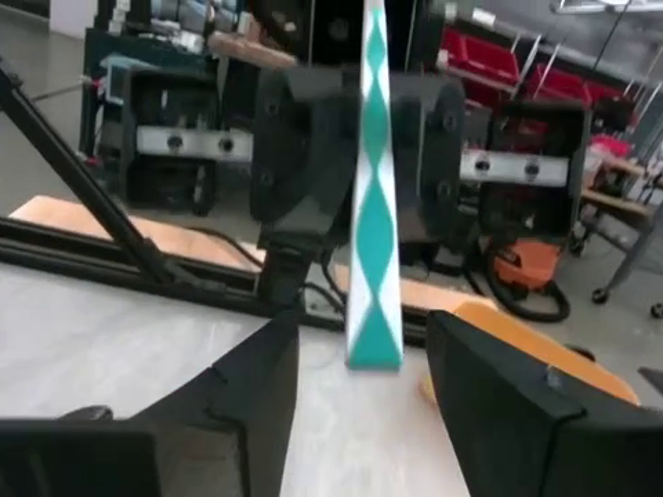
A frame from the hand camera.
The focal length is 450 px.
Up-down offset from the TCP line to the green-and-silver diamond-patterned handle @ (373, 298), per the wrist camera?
up: 1.8 centimeters
